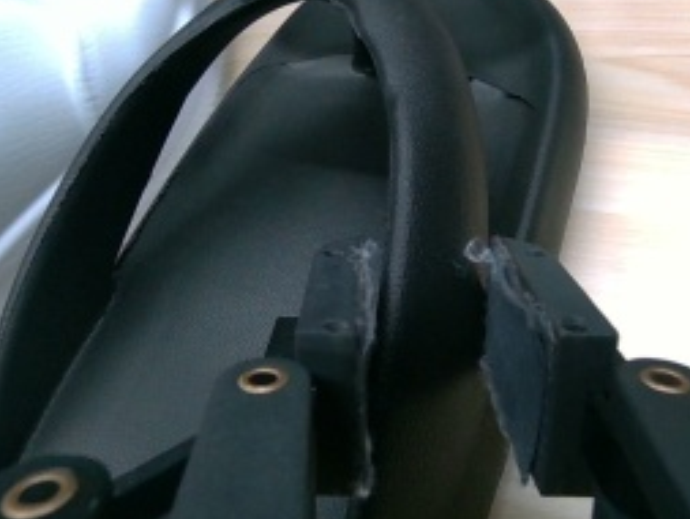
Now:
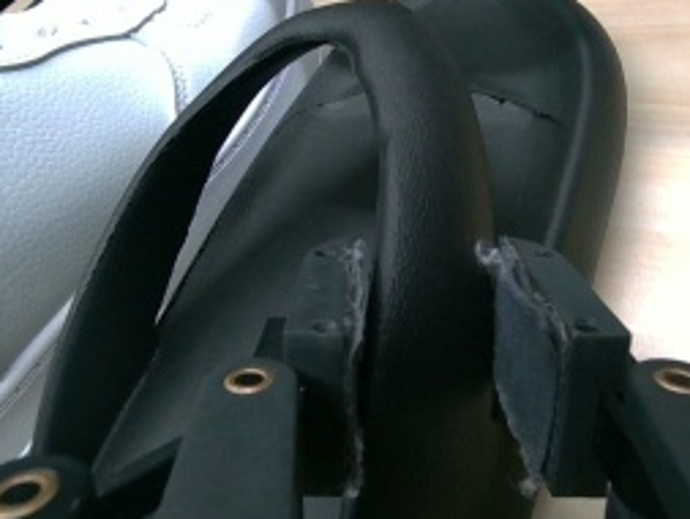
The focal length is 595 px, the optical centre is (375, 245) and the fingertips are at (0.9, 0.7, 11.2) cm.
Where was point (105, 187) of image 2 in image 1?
[8, 151]
